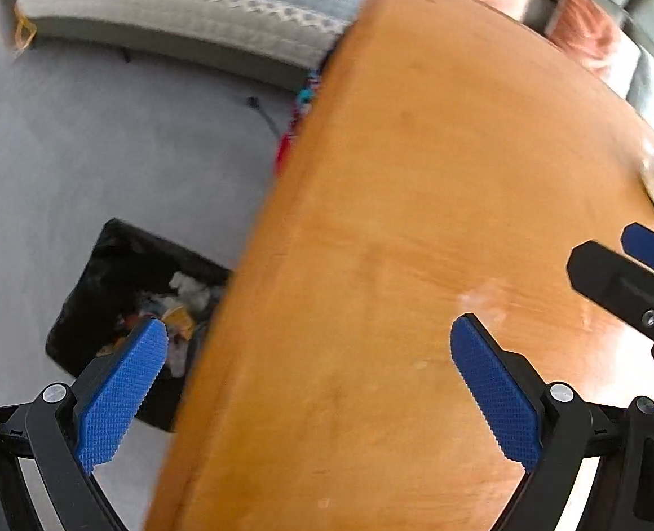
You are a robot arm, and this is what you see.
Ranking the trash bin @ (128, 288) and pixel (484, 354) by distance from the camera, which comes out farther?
The trash bin @ (128, 288) is more distant.
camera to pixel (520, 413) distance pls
I'd estimate 6.9 centimeters.
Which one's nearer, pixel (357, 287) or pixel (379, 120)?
Going with pixel (357, 287).
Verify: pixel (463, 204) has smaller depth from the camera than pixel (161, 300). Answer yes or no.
Yes
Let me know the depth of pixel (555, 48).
Depth: 39.6 centimeters.
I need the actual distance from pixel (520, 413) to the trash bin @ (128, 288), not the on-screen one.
About 82.9 centimeters.
